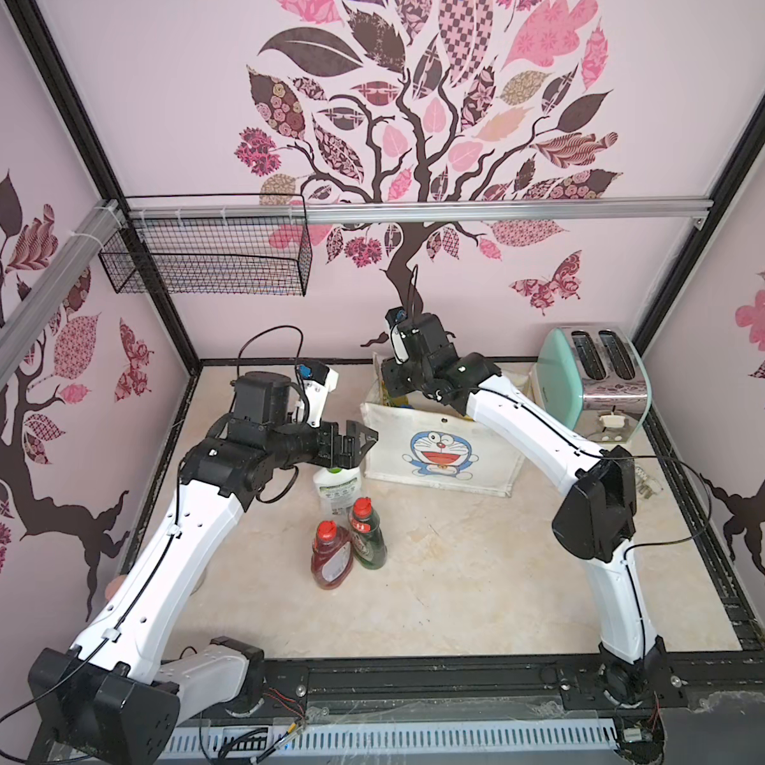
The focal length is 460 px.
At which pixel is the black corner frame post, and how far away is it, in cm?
(74, 108), 77.6 cm
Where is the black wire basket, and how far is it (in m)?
(256, 244), 0.972 m
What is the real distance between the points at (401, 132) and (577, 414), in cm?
64.2
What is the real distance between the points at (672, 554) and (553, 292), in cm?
64.6
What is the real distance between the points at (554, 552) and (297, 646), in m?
0.51
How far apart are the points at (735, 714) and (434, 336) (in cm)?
76.2
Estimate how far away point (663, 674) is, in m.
0.76
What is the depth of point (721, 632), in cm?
81.0
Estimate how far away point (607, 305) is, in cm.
118.3
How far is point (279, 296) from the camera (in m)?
0.91
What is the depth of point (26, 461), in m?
0.71
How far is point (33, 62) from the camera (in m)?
0.72
